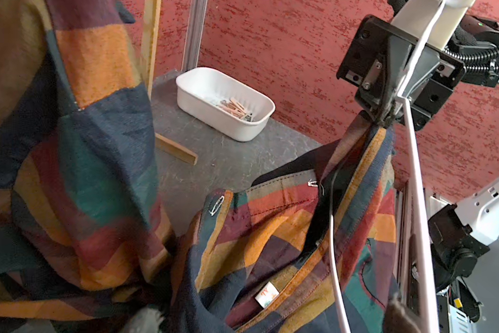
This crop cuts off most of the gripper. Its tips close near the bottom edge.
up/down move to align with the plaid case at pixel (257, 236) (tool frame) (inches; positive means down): 4
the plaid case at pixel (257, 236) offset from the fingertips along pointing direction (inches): 5
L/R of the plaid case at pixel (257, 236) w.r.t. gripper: left
